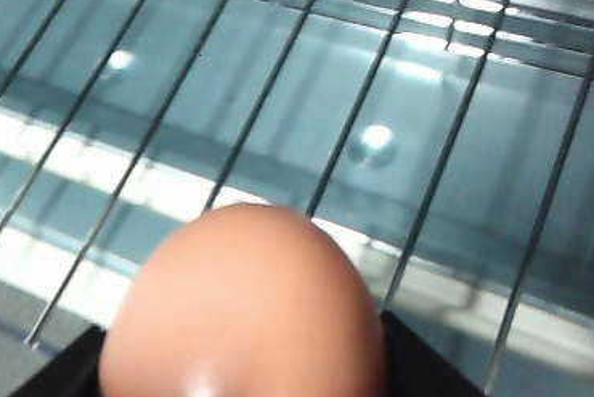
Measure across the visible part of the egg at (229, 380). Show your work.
True span: about 3.7 cm
Endpoints: (100, 380), (382, 380)
Apparent span = 382 - 100 = 282 px
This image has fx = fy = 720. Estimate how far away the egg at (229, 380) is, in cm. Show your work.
Depth = focal length * true span / apparent span = 720 * 3.7 / 282 = 9.4 cm
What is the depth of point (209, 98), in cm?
25.8
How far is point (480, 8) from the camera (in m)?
0.245
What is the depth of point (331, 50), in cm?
25.7
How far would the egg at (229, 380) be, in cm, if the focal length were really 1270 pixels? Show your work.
Depth = focal length * true span / apparent span = 1270 * 3.7 / 282 = 16.7 cm
